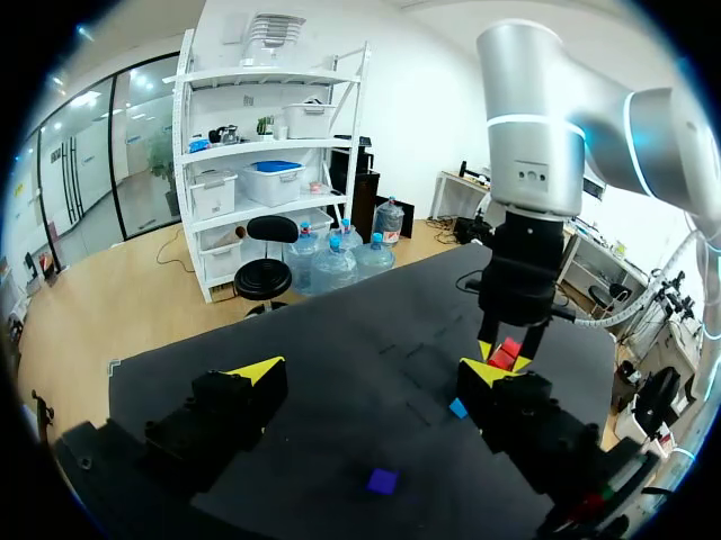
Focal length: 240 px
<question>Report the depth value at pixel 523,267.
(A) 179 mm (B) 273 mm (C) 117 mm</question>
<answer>A</answer>
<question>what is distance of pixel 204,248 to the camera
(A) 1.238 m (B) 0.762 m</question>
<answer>A</answer>
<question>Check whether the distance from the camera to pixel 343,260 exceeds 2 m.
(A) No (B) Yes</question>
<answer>A</answer>
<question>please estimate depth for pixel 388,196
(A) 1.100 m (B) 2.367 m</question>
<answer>B</answer>
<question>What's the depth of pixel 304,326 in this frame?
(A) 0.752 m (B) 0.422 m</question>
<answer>B</answer>
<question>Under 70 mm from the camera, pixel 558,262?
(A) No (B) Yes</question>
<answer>A</answer>
